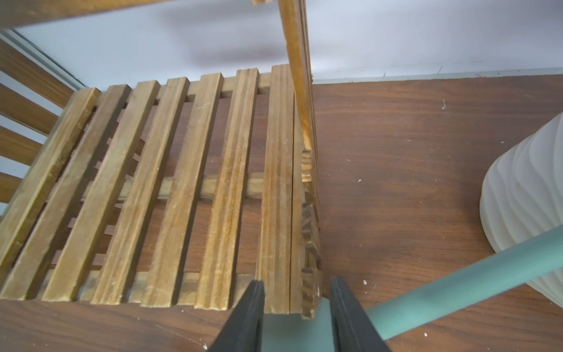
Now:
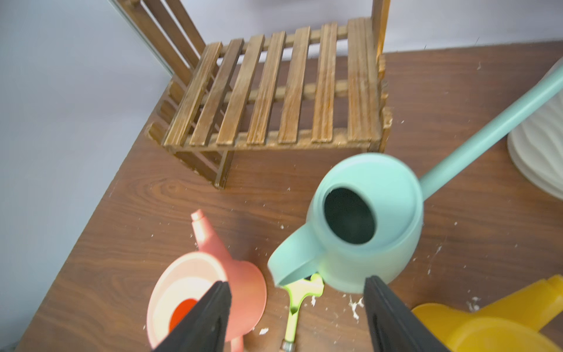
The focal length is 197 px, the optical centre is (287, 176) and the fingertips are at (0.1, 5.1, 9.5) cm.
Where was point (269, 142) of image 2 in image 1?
[134, 296]
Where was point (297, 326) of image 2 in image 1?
out of view
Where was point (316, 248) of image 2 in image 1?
out of view
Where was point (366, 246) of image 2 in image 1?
out of view
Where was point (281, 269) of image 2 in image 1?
out of view
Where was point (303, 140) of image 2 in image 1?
[187, 298]
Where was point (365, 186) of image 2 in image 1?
out of view
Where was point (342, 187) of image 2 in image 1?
out of view
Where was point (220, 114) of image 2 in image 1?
[67, 230]
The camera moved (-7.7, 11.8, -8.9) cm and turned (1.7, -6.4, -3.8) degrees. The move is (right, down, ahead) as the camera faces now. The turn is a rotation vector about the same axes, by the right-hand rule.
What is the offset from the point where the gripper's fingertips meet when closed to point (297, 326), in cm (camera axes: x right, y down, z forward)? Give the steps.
Same point in image 1: out of view, so can't triangulate
Depth by eye ≈ 28.3 cm
Right of the camera ≈ 1.4 cm
Down from the camera ≈ 20.0 cm
From the fingertips = (right, down, depth) - fingertips = (1.4, 20.0, 28.3) - (0.1, 5.1, 9.5) = (1.3, 14.9, 18.8) cm
Would closing now pinch that exact spot? no
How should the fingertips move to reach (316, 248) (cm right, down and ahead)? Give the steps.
Same point in image 1: out of view, so can't triangulate
Depth by eye ≈ 17.6 cm
Right of the camera ≈ 2.6 cm
Down from the camera ≈ 5.9 cm
From the fingertips = (right, down, depth) - fingertips = (2.6, 5.9, 17.6) - (0.1, 5.1, 9.5) = (2.5, 0.8, 8.1) cm
Would closing now pinch that exact spot? no
